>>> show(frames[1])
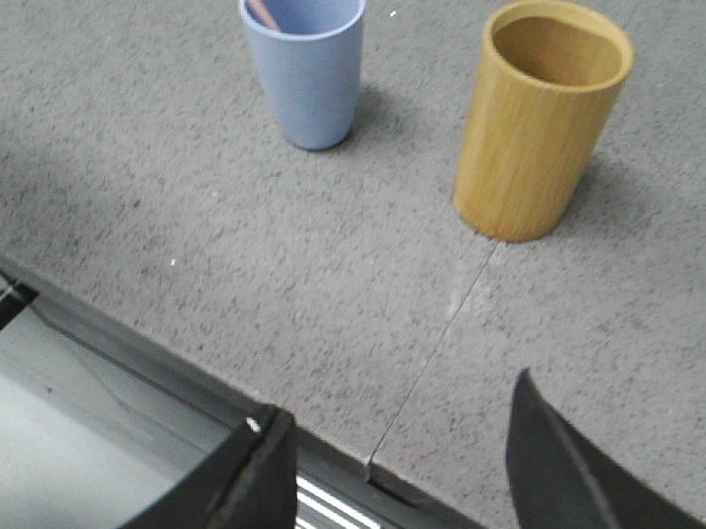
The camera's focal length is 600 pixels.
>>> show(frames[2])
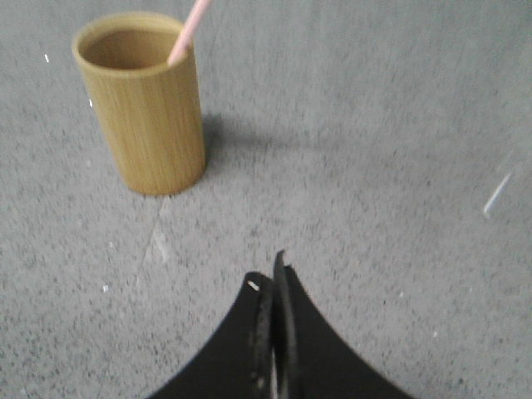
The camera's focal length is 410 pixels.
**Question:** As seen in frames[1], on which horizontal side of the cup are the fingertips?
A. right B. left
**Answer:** B

